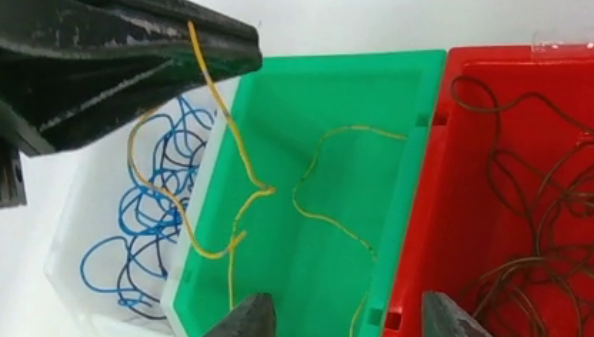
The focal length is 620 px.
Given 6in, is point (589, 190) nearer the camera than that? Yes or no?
No.
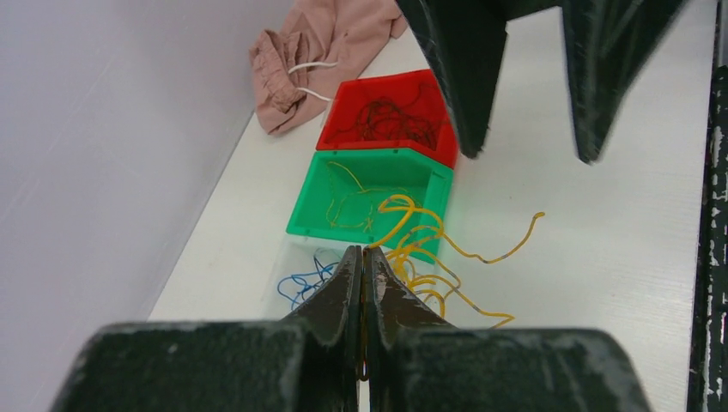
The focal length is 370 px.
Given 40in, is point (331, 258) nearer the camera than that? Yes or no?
Yes.
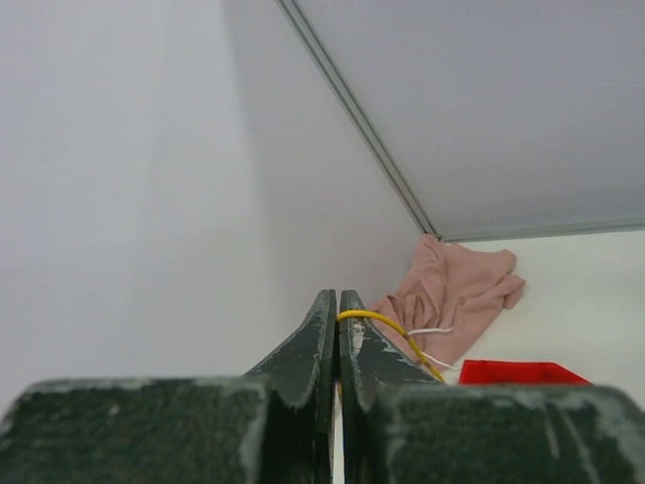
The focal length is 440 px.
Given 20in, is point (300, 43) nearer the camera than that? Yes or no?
No.
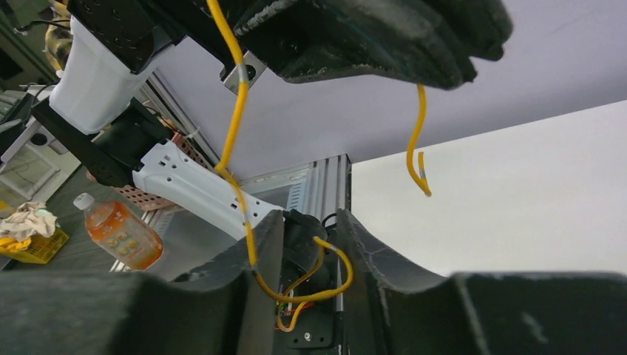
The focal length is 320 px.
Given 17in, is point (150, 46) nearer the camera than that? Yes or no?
Yes.
